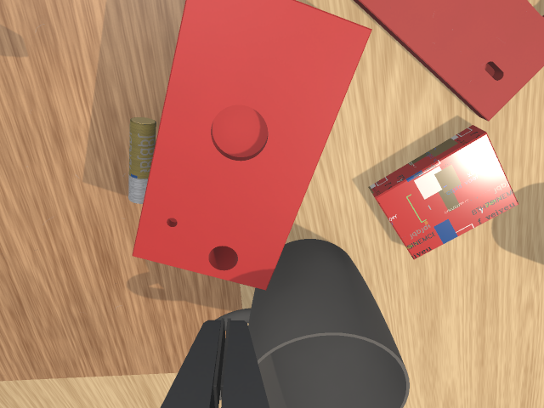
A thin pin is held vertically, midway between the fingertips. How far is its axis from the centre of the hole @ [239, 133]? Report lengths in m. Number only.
0.024
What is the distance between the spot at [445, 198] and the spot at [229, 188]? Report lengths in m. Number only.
0.135
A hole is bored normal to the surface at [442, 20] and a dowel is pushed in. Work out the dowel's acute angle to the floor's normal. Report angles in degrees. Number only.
0
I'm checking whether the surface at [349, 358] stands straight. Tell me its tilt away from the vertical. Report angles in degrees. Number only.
4
